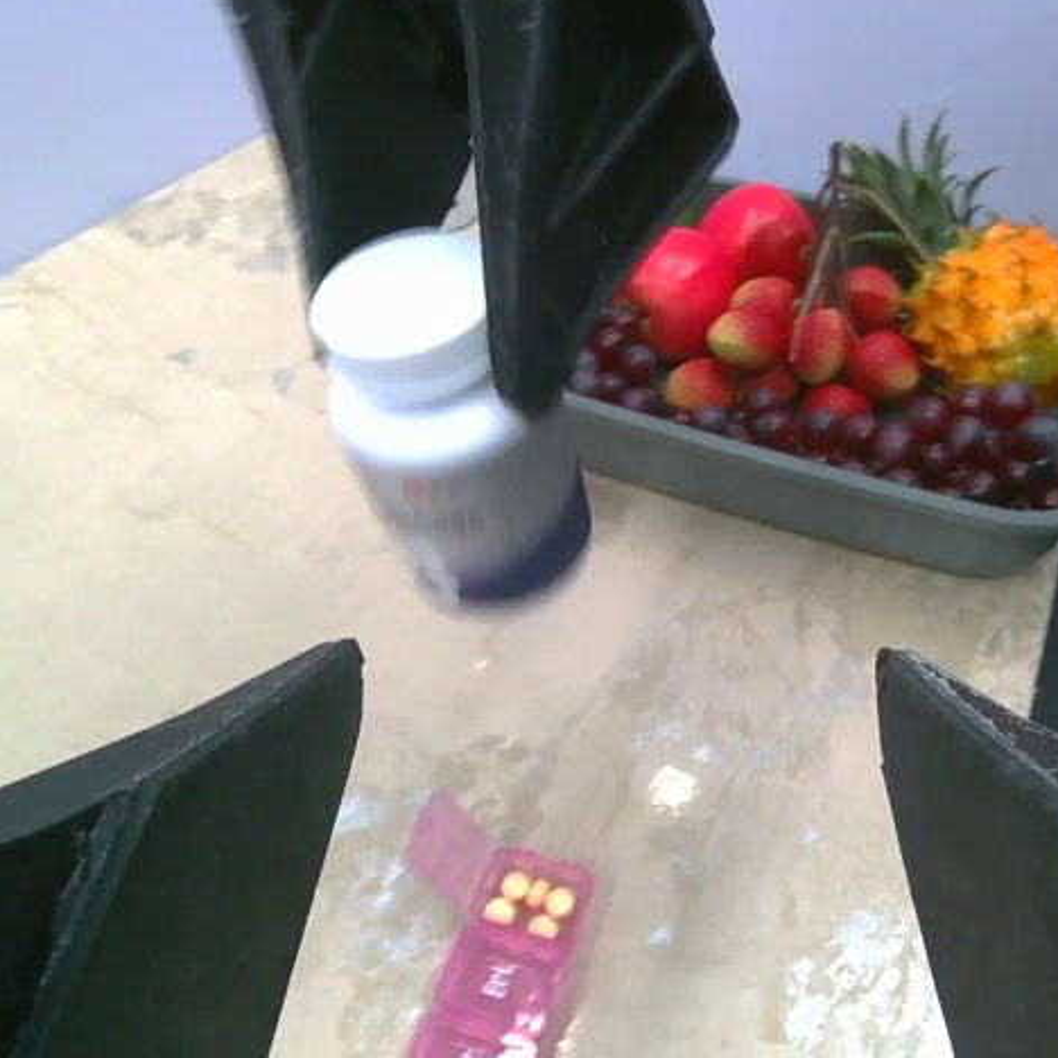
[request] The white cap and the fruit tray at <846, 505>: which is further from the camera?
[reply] The fruit tray
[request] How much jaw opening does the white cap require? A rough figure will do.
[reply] Around 32mm
